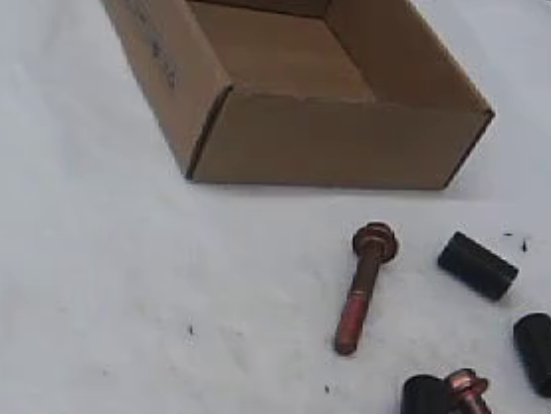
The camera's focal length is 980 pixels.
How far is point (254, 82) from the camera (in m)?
0.493
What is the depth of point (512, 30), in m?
0.666
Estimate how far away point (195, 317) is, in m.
0.358
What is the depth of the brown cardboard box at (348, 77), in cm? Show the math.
Actual span ≈ 18.4 cm
Endpoints: (113, 25), (491, 109)
Apparent span = √((491 - 113)² + (109 - 25)²) = 387 px
Distance = focal length · actual span / apparent span = 980 · 18.4 / 387 = 46.6 cm
